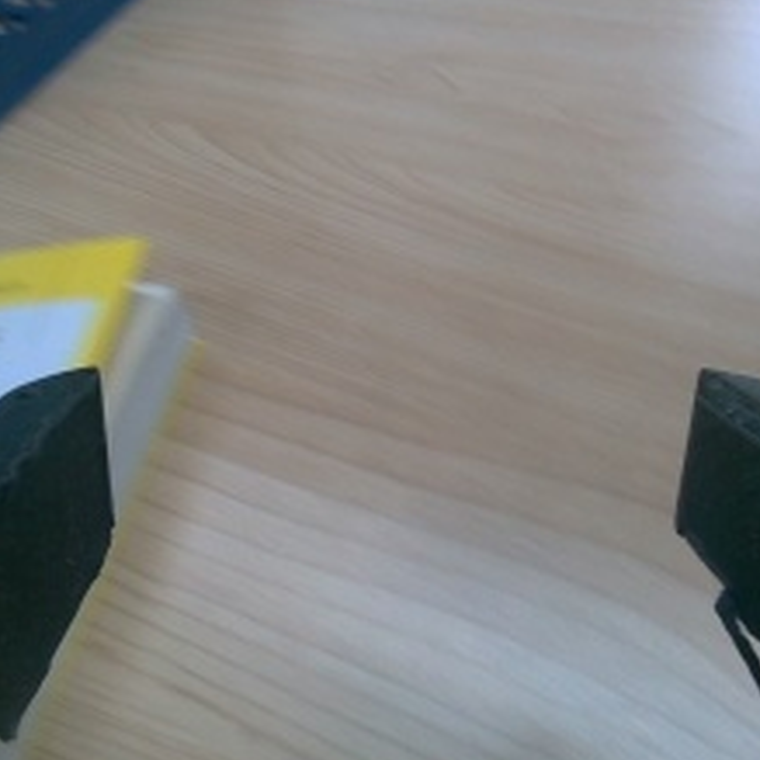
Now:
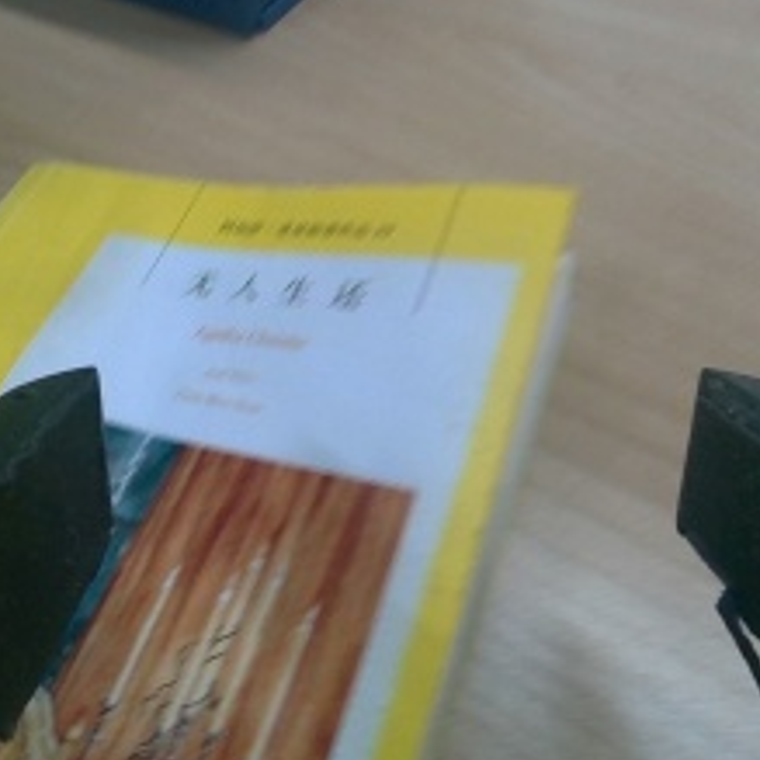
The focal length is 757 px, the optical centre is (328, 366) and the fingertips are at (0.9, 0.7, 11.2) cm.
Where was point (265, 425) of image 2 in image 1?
out of view
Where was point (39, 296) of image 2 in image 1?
out of view
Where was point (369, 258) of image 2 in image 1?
[11, 308]
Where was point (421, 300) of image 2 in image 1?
[40, 335]
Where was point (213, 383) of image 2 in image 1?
out of view
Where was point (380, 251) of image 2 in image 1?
[18, 302]
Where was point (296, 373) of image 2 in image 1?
out of view
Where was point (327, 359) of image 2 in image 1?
out of view
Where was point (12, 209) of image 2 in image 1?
out of view
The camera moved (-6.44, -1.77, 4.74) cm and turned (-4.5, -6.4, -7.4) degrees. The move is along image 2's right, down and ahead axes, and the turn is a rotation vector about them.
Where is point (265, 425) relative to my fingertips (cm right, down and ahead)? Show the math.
Same point in image 1: out of view, so can't triangulate
Estimated depth ≈ 13.7 cm
Right of the camera = (x - centre x) × depth / focal length = (265 - 328) × 13.7 / 757 = -1.1 cm
Down from the camera = (y - centre y) × depth / focal length = (425 - 366) × 13.7 / 757 = 1.1 cm
From the fingertips = (right, down, depth) - fingertips = (-1.1, 1.1, 13.7) - (0.9, 0.7, 11.2) = (-2.0, 0.4, 2.5) cm
Would the fingertips close on that exact spot? no
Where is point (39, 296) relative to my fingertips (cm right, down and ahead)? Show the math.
Same point in image 1: out of view, so can't triangulate
Estimated depth ≈ 17.5 cm
Right of the camera = (x - centre x) × depth / focal length = (39 - 328) × 17.5 / 757 = -6.7 cm
Down from the camera = (y - centre y) × depth / focal length = (296 - 366) × 17.5 / 757 = -1.6 cm
From the fingertips = (right, down, depth) - fingertips = (-6.7, -1.6, 17.5) - (0.9, 0.7, 11.2) = (-7.6, -2.3, 6.3) cm
Would the fingertips close on that exact spot? no
